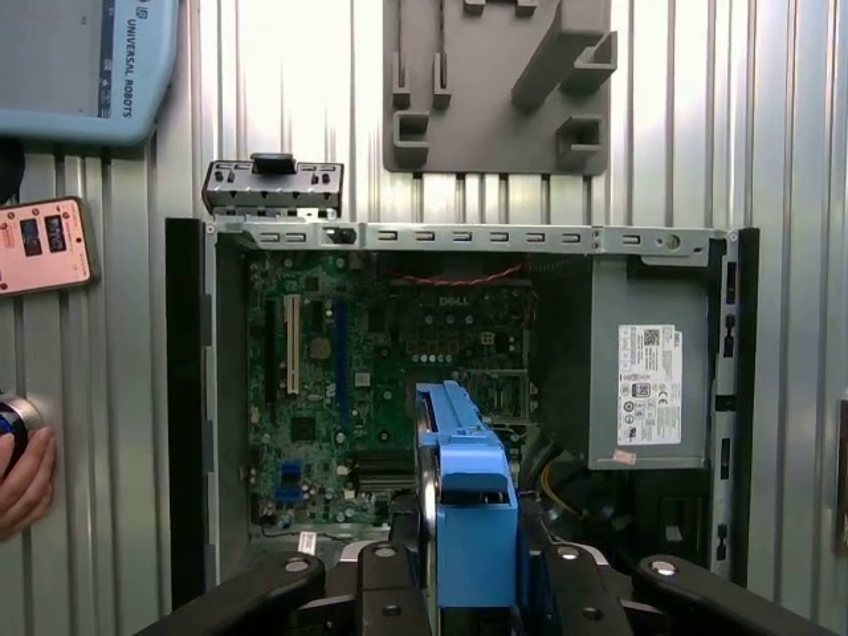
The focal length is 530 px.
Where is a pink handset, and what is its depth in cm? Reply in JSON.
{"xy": [45, 245], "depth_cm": 45.0}
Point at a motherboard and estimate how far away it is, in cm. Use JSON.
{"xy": [346, 331], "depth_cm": 46.2}
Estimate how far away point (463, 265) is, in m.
0.460
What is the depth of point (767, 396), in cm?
50.8
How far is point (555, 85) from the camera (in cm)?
43.5
